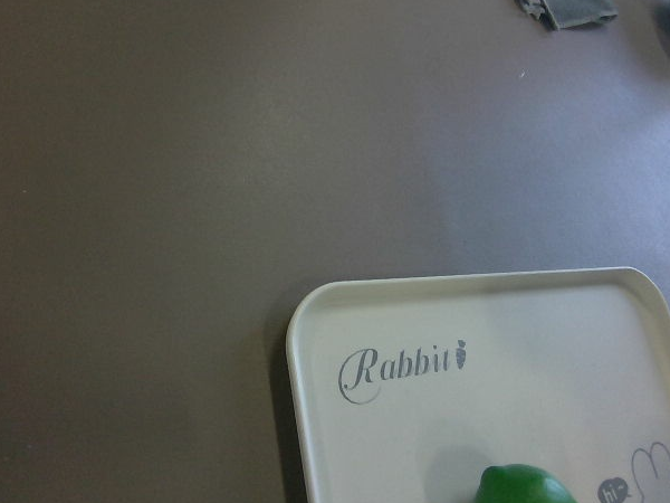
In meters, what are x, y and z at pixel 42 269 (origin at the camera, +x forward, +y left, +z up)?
(0.228, 0.129, -0.008)

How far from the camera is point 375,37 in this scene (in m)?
0.378

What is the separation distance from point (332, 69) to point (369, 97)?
31 mm

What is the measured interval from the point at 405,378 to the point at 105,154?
196 mm

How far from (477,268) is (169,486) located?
221 mm

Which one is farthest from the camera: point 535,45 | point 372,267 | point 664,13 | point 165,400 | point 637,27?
point 664,13

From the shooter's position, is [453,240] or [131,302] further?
[453,240]

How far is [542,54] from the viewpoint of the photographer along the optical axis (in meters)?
0.466

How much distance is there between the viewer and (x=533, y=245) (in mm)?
371

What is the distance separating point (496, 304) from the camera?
1.099 ft

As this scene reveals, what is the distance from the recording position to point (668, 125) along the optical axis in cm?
52.0

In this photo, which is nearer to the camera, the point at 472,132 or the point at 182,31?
the point at 182,31

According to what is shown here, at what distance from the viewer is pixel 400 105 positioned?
363 mm

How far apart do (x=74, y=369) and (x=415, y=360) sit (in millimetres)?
173

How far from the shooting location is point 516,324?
33.6 centimetres

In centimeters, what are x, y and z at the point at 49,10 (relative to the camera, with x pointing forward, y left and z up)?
(27.4, 15.1, 12.8)

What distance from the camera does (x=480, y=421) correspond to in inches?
11.73

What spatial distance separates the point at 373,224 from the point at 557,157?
0.198 m

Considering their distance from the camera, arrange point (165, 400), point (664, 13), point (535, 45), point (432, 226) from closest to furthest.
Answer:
point (165, 400) < point (432, 226) < point (535, 45) < point (664, 13)

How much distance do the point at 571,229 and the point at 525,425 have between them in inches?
6.34

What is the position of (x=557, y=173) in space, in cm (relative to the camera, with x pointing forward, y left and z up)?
(41.3, -17.7, 6.2)

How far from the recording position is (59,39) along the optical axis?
0.270 m
